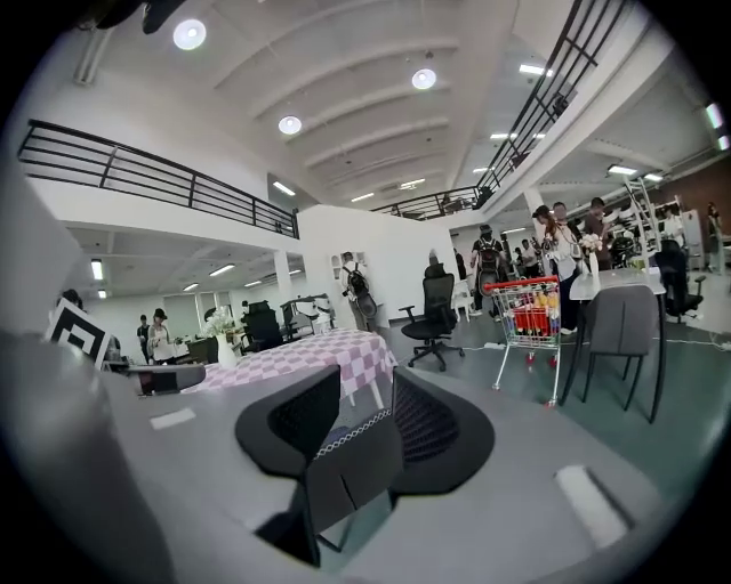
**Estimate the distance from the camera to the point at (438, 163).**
Along the camera's viewing axis, the point at (438, 163) is 5.22 meters out.

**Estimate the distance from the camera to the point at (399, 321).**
Along the camera's viewing axis, the point at (399, 321) is 3.92 meters out.

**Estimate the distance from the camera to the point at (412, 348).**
Along the camera's viewing axis, the point at (412, 348) is 2.43 meters out.

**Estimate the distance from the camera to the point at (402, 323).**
Along the camera's viewing axis, the point at (402, 323) is 3.86 meters out.

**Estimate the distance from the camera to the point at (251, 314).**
Along the camera's viewing axis, the point at (251, 314) is 2.29 meters out.

